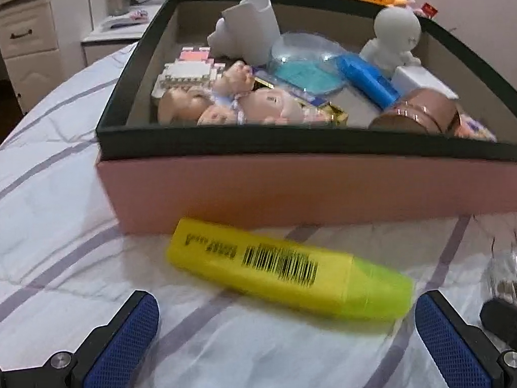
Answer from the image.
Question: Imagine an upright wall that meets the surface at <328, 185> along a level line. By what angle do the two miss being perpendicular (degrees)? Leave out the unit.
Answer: 90

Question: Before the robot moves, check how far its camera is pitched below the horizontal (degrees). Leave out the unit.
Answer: 49

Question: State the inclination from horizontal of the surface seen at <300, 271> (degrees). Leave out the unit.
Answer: 11

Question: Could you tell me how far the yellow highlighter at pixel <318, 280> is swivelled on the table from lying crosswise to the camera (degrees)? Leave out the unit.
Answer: 16

